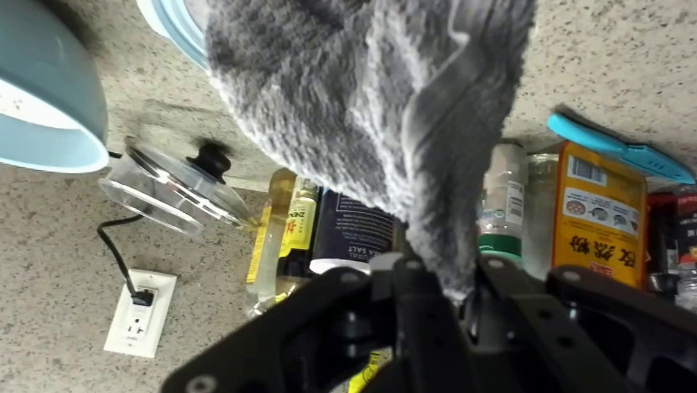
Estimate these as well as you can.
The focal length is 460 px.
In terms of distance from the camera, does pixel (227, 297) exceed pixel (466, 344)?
Yes
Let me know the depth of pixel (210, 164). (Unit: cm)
54.8cm
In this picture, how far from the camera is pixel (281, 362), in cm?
9.1cm
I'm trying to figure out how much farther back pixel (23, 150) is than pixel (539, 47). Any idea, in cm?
10.3cm
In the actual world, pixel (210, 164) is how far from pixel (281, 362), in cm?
48.7cm
